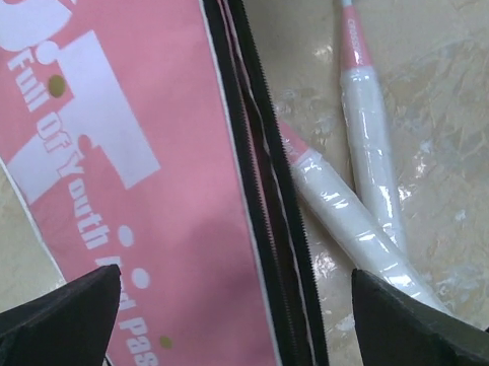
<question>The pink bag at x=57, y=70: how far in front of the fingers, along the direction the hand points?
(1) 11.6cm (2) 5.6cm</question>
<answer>1</answer>
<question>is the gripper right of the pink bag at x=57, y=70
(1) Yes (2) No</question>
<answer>1</answer>
